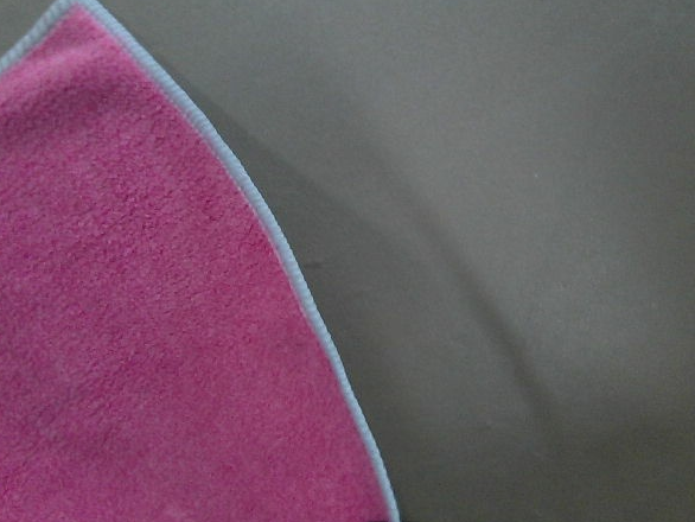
In this picture, how far from the camera is pixel (4,324) in cm? Number only. -> 20
Give me the range from the camera to pixel (641,520). [cm] Number only. -> 22
Need depth of pixel (326,409) from the camera. [cm] Number only. -> 20
Along the viewing direction, how far away is pixel (169,208) in cm? Number only. -> 20
Depth reading at pixel (540,458) in cm? Number only. -> 22
